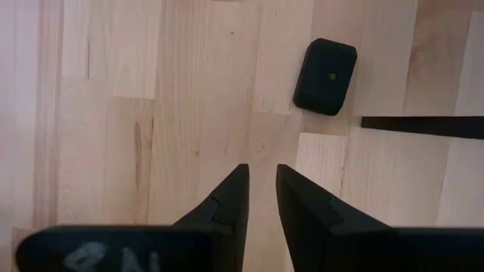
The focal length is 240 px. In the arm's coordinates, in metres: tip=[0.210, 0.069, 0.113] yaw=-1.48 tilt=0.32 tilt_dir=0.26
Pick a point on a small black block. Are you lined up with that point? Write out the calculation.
Small black block: at (325, 75)
Where the gripper would land: (259, 149)
Offset right in the picture ≈ 0.056 m
Offset up in the picture ≈ 0.065 m
Picture right, in the arm's axes = (cos(yaw), sin(yaw)) = (cos(-1.48), sin(-1.48)) = (0.091, -0.996)
Picture up, in the arm's axes = (-sin(yaw), cos(yaw)) = (0.996, 0.091)
Move = offset right × picture right + offset up × picture up = 0.056 × (0.091, -0.996) + 0.065 × (0.996, 0.091) = (0.070, -0.050) m
Goal = tip + move = (0.210, 0.069) + (0.070, -0.050) = (0.280, 0.019) m
Distance to move = √(0.070² + (-0.050)²) = 0.086 m
Lined up (within 0.02 m)? 0.086 ≥ 0.02, so no
